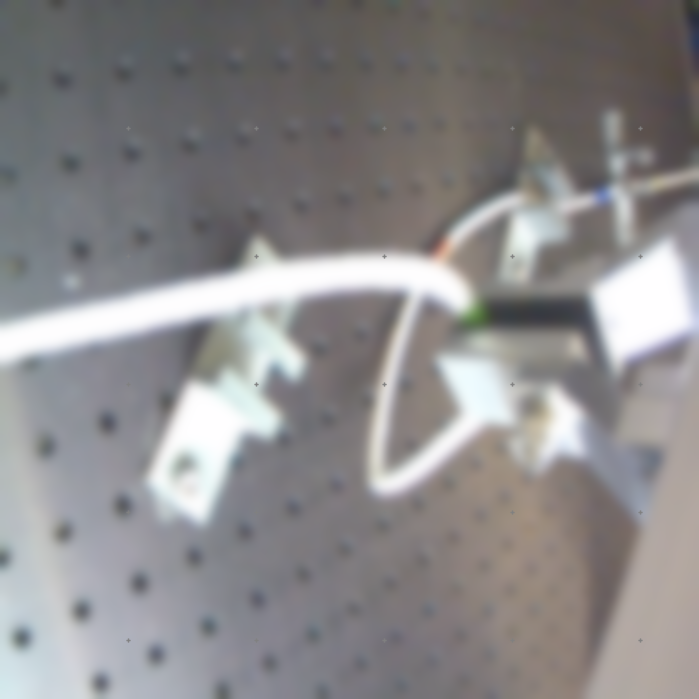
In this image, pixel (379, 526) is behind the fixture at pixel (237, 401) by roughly 7.7 centimeters.
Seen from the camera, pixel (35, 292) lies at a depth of 18.3 centimeters.
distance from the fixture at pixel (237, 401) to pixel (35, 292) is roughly 7.9 centimeters
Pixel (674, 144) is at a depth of 53.2 centimeters.
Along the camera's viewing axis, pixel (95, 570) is 19.6 centimeters out.
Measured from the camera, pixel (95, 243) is 19.6 centimeters away.
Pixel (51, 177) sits 18.6 centimeters from the camera.
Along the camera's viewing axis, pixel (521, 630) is 35.8 centimeters out.
